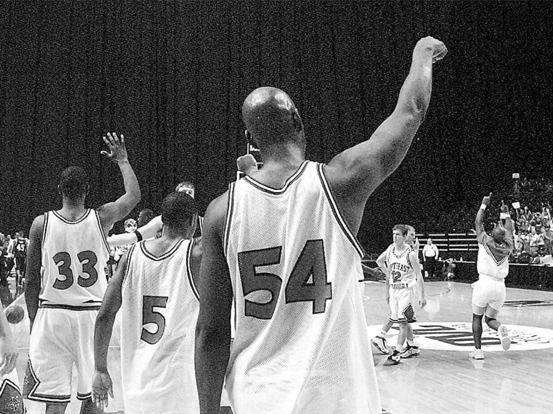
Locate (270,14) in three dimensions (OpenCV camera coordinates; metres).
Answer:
(-0.20, -6.27, 22.60)

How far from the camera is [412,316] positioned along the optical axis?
8.22m

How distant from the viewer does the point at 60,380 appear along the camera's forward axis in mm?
3957

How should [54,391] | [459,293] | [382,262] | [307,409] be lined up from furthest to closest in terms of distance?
[459,293]
[382,262]
[54,391]
[307,409]

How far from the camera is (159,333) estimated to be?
3.14 metres

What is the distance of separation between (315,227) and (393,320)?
6588 mm

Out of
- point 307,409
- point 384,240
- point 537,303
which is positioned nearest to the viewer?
point 307,409

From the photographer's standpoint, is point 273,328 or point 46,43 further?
point 46,43

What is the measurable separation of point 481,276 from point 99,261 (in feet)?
18.5

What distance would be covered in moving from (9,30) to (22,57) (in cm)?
82

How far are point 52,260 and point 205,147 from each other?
1850 cm

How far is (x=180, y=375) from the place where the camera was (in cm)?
309

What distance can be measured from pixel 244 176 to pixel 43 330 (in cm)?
240

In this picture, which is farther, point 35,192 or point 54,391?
point 35,192

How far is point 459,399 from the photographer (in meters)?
6.37

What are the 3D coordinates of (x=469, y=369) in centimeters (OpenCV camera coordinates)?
(214, 181, 777)

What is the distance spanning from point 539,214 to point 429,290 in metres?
6.51

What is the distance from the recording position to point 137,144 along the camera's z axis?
21.5m

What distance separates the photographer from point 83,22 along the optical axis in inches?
808

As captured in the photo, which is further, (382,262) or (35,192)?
(35,192)

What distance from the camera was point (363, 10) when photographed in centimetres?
2392

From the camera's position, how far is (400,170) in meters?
27.3

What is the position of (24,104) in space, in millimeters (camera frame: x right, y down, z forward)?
(-7410, -3027, 20232)
